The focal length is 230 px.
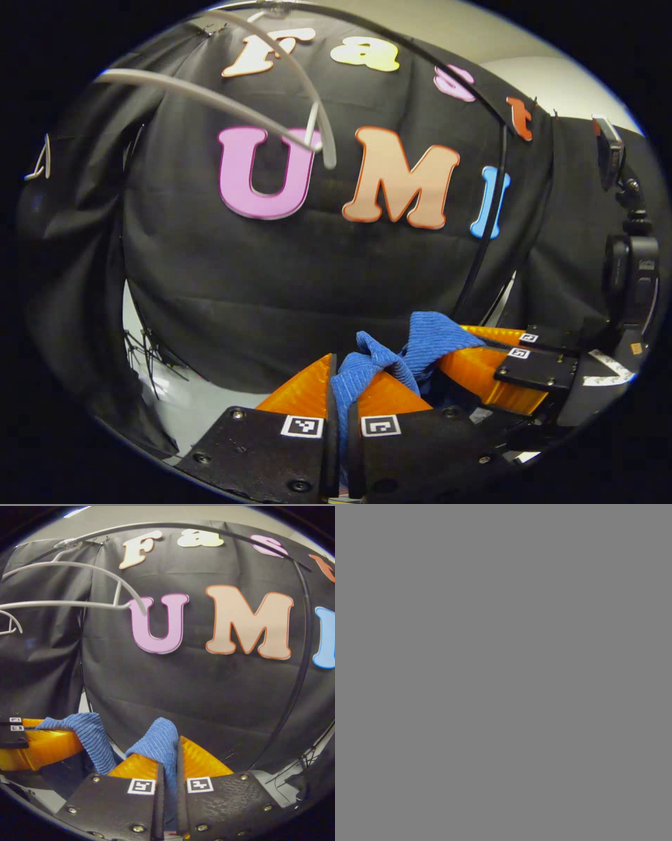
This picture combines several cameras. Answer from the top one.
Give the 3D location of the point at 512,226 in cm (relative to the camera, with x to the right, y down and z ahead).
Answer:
(61.9, -10.8, 60.8)

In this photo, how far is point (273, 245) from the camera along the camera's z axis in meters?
0.59

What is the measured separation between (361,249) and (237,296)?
0.41m

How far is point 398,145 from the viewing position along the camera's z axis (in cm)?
50.2

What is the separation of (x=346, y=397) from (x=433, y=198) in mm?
599

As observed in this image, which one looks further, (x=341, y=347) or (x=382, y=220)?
(x=341, y=347)

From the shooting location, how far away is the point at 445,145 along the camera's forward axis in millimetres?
511

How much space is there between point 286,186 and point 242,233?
0.611ft

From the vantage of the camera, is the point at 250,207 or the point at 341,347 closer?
the point at 250,207

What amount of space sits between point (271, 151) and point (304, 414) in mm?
602

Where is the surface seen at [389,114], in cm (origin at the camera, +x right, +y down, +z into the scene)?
(13.8, -41.9, 47.8)

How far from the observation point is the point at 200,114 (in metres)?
0.45

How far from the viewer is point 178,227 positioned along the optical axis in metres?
0.55

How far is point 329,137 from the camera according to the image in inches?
8.06

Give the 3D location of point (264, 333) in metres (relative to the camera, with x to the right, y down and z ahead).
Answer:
(-0.242, 0.309, 0.679)

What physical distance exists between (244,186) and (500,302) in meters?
0.96

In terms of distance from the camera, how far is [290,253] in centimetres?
59.6

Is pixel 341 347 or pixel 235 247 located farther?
pixel 341 347

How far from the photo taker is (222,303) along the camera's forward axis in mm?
629

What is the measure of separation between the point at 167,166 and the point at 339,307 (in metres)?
0.73

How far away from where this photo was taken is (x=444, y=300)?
2.343 feet
